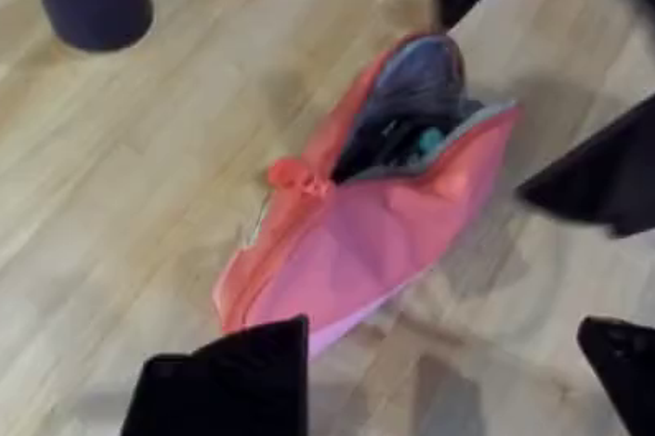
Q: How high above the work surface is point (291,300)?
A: 61 millimetres
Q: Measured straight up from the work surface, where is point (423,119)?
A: 30 millimetres
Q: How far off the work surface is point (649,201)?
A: 194 millimetres
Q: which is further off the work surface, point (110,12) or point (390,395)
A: point (110,12)
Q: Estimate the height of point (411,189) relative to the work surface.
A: 71 millimetres
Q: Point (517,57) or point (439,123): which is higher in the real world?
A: point (439,123)
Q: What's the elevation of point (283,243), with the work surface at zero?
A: 92 millimetres
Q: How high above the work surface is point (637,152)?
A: 201 millimetres
